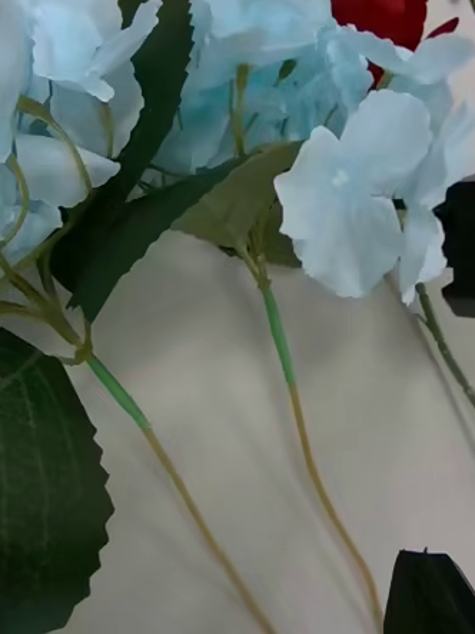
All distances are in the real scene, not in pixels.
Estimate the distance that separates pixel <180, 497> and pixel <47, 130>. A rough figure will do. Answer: about 148 millimeters
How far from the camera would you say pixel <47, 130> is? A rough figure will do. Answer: about 133 millimeters
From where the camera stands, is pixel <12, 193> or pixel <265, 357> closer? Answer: pixel <12, 193>
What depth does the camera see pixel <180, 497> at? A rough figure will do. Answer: about 222 millimeters
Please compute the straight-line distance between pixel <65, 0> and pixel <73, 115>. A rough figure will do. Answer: about 26 millimeters
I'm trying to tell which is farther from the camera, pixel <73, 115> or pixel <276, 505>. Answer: pixel <276, 505>
